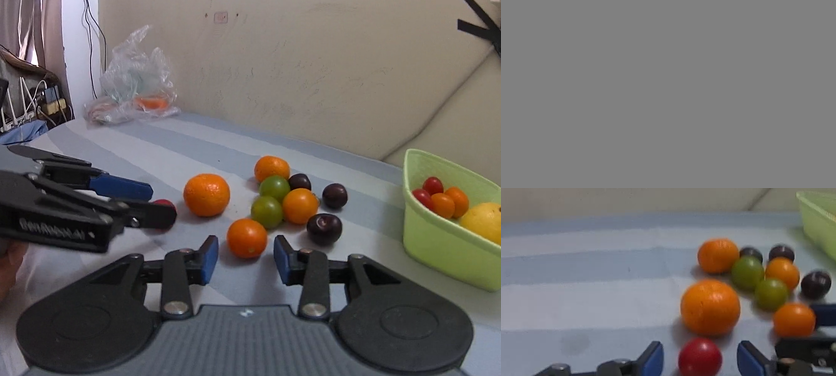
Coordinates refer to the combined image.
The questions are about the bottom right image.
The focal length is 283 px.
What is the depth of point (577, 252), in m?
0.271
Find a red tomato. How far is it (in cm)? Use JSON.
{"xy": [700, 359], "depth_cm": 14.5}
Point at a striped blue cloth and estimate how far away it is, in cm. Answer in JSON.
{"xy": [527, 302], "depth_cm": 20.0}
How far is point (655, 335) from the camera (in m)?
0.190
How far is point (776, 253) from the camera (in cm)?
27.3
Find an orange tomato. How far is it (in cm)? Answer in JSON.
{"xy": [782, 273], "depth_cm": 22.6}
